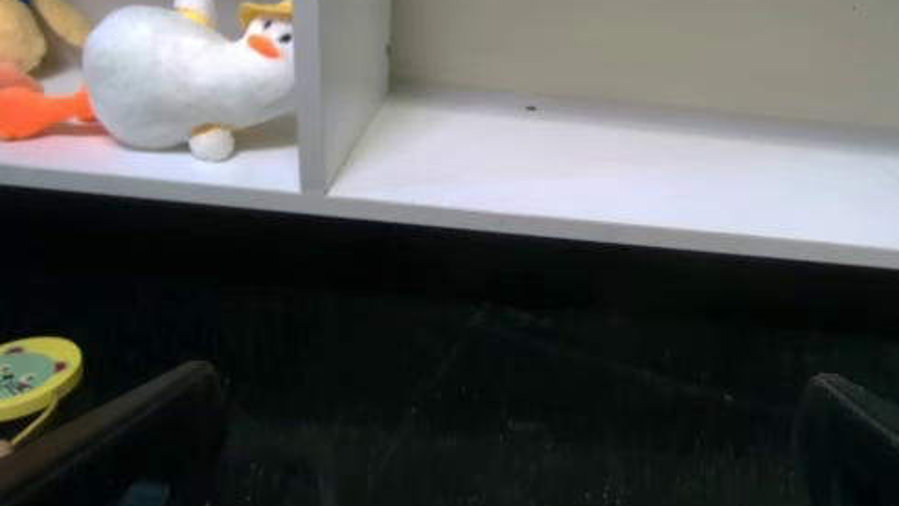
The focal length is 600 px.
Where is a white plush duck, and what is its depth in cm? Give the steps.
Pixel: (186, 85)
Edge pixels: (133, 145), (147, 8)
Size in pixels = √((147 − 133)² + (145 − 8)²) = 138 px
Physical size ≈ 7.1 cm
Distance = focal length × physical size ÷ size in pixels = 600 × 7.1 ÷ 138 = 30.9 cm
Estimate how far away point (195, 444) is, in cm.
8.8
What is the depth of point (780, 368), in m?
0.363
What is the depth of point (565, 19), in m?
0.443
